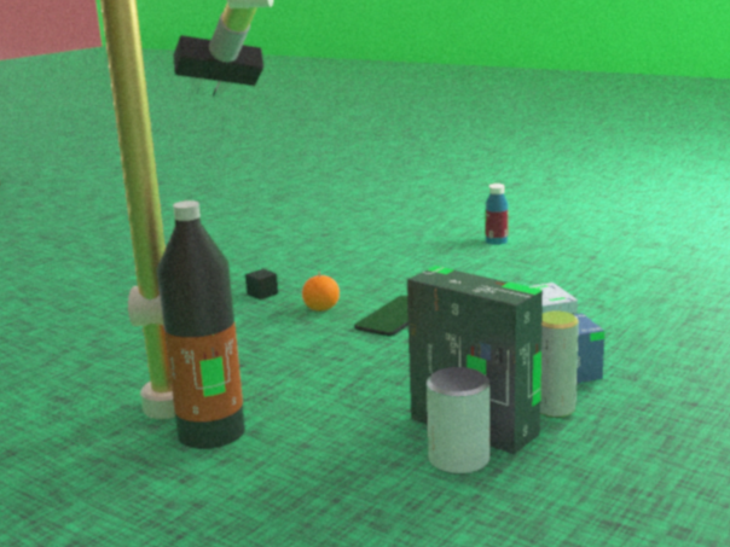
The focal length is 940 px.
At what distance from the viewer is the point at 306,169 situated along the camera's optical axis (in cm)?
263.8

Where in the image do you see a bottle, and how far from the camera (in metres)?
[496, 216], 1.907 metres

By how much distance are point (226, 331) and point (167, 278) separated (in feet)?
0.328

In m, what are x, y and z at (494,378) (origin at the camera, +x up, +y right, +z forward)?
(-0.127, 0.157, 1.132)

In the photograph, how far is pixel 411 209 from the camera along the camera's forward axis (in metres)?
2.207

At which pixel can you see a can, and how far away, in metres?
(558, 364), 1.200 metres

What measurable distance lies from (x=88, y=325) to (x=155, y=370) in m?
0.397

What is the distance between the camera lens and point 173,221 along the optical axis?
2.197 meters

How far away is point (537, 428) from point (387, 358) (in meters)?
0.317

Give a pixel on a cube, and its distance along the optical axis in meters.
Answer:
(261, 284), 1.680 meters

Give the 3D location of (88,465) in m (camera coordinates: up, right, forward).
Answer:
(-0.239, -0.344, 1.173)

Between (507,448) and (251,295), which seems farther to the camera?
(251,295)

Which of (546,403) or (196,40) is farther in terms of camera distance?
(196,40)

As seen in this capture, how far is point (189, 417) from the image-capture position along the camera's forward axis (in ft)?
3.889

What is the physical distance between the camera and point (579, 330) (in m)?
1.310

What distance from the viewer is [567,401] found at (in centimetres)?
122.1

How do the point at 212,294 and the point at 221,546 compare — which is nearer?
the point at 221,546

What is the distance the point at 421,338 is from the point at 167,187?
58.19 inches

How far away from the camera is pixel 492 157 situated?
268.3 cm

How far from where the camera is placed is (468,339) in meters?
1.142
